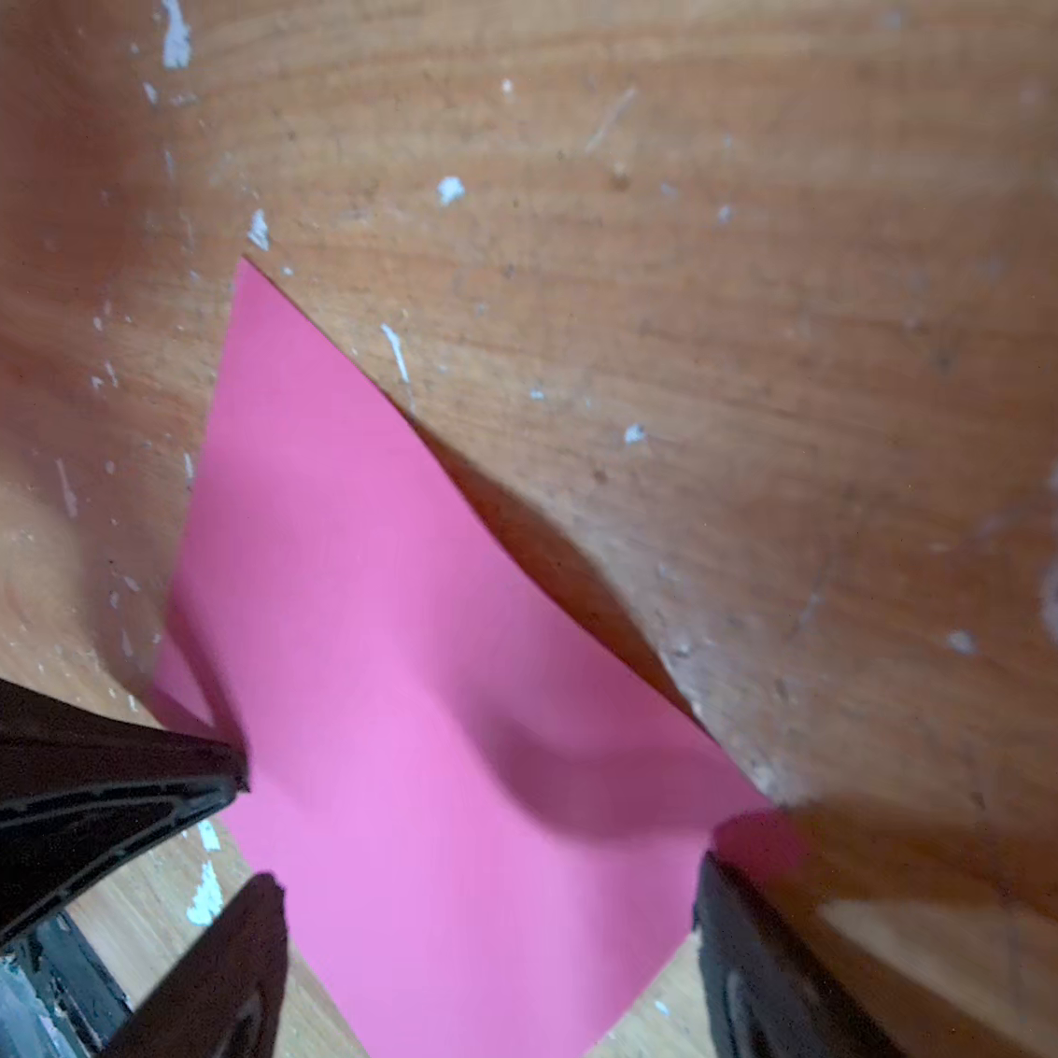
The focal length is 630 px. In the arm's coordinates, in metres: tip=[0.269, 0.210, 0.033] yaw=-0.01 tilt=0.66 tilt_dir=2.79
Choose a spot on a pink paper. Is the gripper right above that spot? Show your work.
Pink paper: at (484, 807)
Going straight down, the gripper lands at: (566, 831)
Gap right in the image ≈ -0.019 m
Gap up in the image ≈ -0.003 m
Image right, in the arm's axes = (cos(yaw), sin(yaw)) = (cos(-0.01), sin(-0.01)) = (1.000, -0.010)
Image up, in the arm's axes = (-sin(yaw), cos(yaw)) = (0.010, 1.000)
Move = gap right * image right + gap up * image up = -0.019 * (1.000, -0.010) + (-0.003) * (0.010, 1.000) = (-0.019, -0.003) m
Target = tip + move = (0.269, 0.210) + (-0.019, -0.003) = (0.250, 0.207) m
Distance to move = sqrt((-0.019)^2 + (-0.003)^2) = 0.019 m
Lined up (within 0.02 m)? 0.019 < 0.02, so yes
